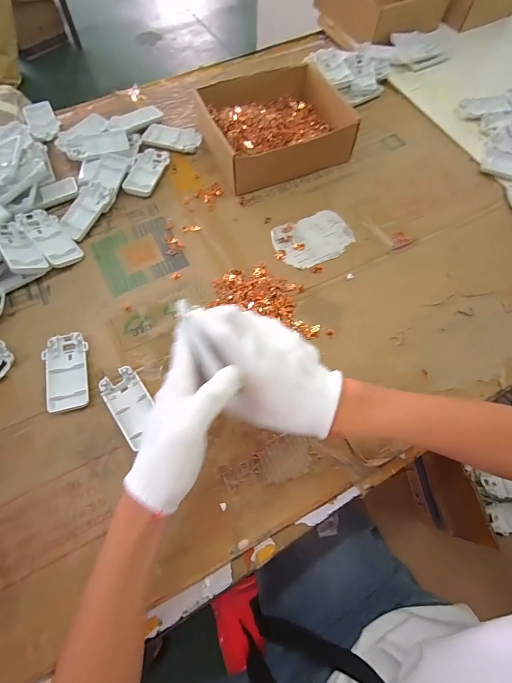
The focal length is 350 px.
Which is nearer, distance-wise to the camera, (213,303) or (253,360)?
(253,360)

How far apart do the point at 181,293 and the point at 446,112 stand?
57.7 centimetres

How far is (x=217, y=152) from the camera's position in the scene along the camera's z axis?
1.796 feet

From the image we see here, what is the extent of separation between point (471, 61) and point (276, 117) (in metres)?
0.426

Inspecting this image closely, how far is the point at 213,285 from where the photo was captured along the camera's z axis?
478mm

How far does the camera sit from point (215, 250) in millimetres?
504

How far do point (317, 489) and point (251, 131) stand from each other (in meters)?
0.513

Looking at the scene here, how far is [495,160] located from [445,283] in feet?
0.817

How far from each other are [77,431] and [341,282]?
1.249 feet

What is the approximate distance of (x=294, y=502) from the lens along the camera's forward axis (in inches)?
15.07

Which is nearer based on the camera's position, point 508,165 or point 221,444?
point 221,444

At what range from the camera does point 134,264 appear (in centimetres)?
49.0

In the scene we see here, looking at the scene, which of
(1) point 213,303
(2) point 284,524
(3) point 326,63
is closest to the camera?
(2) point 284,524

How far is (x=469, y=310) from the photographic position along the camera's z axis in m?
0.482

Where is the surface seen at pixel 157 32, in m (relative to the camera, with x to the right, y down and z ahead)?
(-0.515, -1.616, 1.848)

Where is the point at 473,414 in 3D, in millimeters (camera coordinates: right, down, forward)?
(205, 69, 333)

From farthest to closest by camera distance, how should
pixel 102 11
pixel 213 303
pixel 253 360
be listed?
pixel 102 11 > pixel 213 303 > pixel 253 360

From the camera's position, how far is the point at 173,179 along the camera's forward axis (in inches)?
21.94

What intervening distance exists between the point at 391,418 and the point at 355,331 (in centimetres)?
15.9

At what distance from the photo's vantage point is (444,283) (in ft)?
1.643

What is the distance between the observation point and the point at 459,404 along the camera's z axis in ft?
1.103

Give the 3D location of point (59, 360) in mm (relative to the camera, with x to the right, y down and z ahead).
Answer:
(-238, 23, 428)

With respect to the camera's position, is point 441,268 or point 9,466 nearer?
point 9,466
